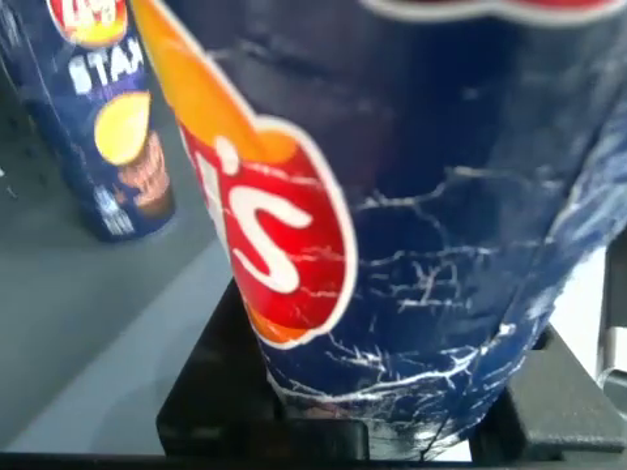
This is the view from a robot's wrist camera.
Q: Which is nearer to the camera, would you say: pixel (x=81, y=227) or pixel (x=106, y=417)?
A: pixel (x=106, y=417)
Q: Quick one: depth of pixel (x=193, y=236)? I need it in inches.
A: 12.6
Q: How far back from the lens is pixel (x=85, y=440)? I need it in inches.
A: 8.0
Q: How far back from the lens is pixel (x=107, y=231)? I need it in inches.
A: 12.1
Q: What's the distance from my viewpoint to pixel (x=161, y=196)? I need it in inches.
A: 12.4
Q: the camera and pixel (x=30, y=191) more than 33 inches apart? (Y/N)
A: N
